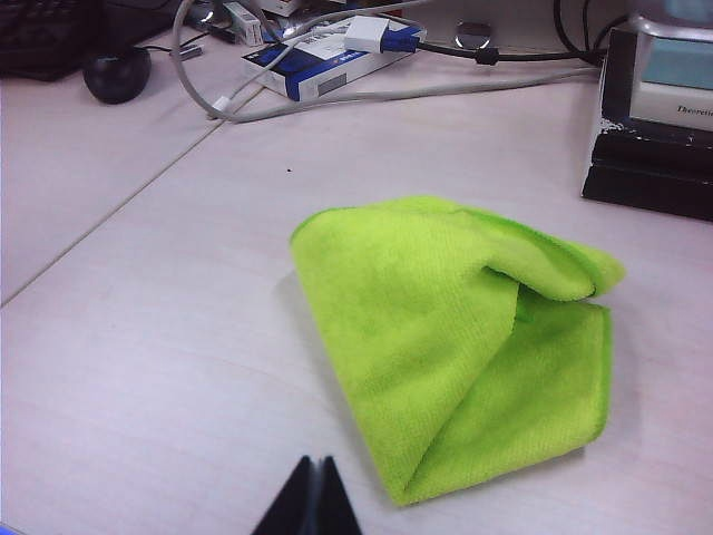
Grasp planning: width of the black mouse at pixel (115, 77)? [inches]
2.5 in or so.
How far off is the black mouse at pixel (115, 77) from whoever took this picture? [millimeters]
The camera is 508 mm from the black mouse at pixel (115, 77).
